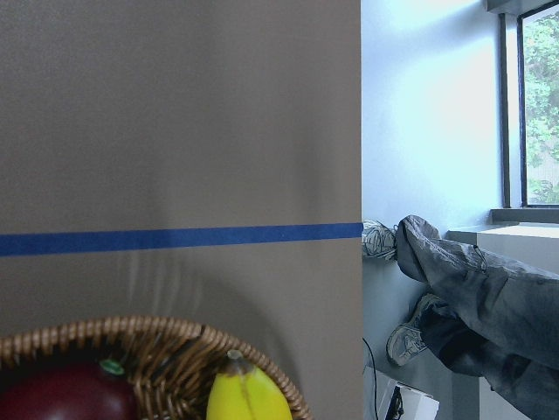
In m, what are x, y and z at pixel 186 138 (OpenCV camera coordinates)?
(-0.051, -0.038, 0.221)

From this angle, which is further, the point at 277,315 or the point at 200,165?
the point at 277,315

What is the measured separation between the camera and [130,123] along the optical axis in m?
0.21

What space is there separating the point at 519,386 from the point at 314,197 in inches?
41.82

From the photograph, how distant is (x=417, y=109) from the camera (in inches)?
53.79

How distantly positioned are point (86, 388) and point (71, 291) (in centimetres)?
5.6

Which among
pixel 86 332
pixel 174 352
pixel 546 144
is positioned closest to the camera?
pixel 86 332

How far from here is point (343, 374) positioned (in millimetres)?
270

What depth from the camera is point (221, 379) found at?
0.18m

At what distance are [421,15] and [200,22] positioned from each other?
4.523 feet

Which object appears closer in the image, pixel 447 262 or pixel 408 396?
pixel 447 262

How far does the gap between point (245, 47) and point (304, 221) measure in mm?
110

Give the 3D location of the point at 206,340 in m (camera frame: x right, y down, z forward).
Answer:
(-0.033, 0.060, 0.183)

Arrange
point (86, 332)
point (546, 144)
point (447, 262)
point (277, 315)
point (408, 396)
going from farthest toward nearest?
point (546, 144) → point (408, 396) → point (447, 262) → point (277, 315) → point (86, 332)

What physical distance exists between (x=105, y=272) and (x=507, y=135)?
1687 millimetres

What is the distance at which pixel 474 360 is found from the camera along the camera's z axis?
1.14 m

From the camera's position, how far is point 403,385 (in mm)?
1231

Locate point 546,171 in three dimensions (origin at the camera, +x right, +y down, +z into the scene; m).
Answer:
(0.995, -0.137, 1.499)

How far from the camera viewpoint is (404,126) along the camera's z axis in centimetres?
134.0

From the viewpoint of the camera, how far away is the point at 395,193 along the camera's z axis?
132.3 cm

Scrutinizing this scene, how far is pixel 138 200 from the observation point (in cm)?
21.0

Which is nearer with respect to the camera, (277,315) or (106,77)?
(106,77)

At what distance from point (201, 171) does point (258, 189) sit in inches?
1.41
